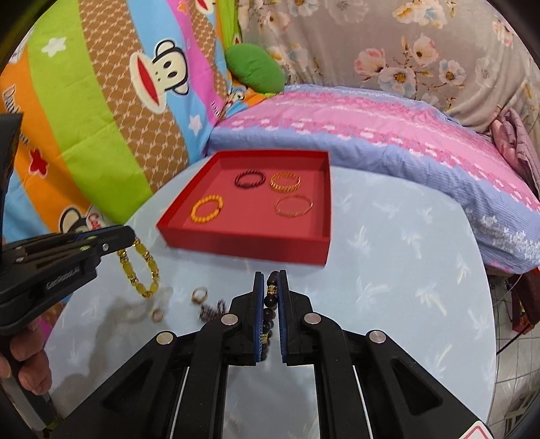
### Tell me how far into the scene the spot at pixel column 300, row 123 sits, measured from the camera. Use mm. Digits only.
565

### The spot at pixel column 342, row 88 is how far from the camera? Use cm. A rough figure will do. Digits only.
95

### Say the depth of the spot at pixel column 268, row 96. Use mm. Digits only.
853

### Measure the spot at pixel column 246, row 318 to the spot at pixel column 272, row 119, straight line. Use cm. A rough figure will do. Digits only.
64

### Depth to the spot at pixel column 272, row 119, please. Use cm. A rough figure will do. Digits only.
61

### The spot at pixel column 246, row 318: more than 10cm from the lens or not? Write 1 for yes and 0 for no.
0

